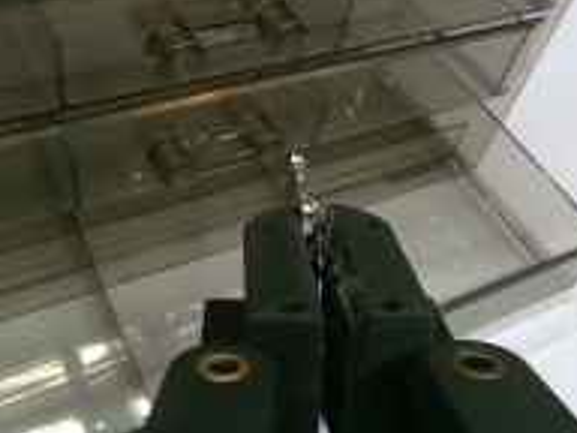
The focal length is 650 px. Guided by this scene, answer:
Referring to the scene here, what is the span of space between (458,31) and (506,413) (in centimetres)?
14.6

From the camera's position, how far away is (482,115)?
9.06 inches

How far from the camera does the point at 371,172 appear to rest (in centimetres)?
23.5

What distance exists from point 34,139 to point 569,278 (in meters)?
0.170

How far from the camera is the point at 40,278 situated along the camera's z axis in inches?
7.43

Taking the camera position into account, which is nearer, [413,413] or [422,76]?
[413,413]

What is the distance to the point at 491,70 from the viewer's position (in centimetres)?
21.3

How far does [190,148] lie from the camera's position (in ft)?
0.540

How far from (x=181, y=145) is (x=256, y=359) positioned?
3.89 inches

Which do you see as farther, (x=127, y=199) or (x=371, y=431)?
(x=127, y=199)

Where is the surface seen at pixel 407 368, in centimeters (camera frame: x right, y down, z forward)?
(1.4, 1.8, 7.9)

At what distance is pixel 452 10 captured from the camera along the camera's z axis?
0.181m

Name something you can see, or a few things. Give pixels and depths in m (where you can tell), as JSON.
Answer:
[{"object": "open drawer", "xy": [515, 202], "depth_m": 0.238}, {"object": "small screw", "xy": [302, 187]}]

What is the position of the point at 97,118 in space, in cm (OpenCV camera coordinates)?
(-4.4, -2.2, 14.7)

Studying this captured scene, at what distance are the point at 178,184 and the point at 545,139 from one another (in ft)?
0.592

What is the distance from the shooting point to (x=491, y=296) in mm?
187

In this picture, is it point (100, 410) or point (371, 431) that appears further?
point (100, 410)

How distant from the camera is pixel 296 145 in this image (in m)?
0.192
